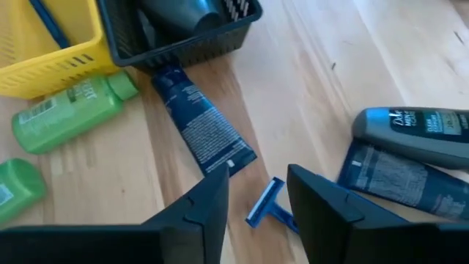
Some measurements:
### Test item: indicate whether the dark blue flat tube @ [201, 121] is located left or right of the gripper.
Left.

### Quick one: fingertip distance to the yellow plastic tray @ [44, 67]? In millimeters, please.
180 mm.

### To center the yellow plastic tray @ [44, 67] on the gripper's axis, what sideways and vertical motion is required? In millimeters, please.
Left: 155 mm; up: 40 mm.

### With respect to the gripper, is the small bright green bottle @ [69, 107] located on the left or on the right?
Left.

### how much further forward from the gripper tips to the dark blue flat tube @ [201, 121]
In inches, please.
3.2 in.

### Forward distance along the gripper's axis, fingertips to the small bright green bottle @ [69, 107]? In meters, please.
0.086 m.

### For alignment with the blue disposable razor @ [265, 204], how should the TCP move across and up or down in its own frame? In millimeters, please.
Right: 9 mm; down: 57 mm.

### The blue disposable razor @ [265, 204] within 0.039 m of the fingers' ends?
Nope.

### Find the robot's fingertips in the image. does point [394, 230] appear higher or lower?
Lower.

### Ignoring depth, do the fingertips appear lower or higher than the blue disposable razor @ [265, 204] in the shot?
Higher.

